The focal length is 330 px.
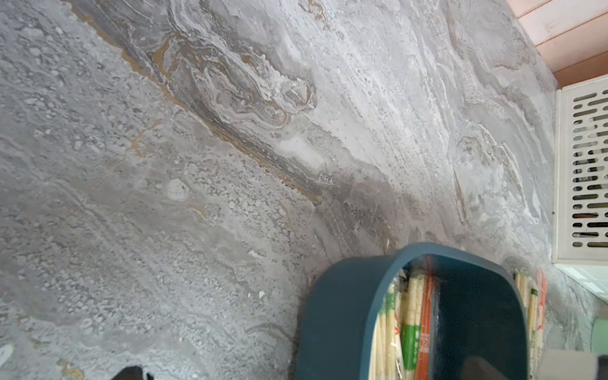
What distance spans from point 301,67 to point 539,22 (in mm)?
453

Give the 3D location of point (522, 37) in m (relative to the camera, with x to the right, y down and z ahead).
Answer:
(0.293, -0.191, 0.438)

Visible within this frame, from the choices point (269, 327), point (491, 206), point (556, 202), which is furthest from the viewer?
point (556, 202)

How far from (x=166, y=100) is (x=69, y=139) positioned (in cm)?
4.4

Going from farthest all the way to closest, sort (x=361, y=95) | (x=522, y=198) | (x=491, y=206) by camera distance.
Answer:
(x=522, y=198), (x=491, y=206), (x=361, y=95)

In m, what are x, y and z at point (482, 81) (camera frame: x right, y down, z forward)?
(0.194, -0.111, 0.357)

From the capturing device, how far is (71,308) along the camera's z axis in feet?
0.429

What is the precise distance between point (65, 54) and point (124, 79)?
2.3cm

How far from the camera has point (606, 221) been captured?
1.292 feet

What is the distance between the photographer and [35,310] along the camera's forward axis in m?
0.125

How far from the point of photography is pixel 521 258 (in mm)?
371

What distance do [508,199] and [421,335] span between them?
22.4 cm

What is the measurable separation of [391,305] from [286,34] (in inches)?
6.85

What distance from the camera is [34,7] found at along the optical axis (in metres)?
0.134

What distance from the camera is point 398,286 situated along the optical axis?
0.715 feet

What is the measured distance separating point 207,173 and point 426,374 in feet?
0.643

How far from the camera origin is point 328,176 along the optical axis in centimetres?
21.6

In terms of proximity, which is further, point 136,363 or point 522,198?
point 522,198

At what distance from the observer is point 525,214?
0.389 metres

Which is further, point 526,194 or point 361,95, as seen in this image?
point 526,194

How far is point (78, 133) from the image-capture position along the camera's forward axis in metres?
0.138

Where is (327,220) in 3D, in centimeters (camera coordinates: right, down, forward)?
(1.5, 1.9, 21.2)

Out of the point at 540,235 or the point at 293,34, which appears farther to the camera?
the point at 540,235
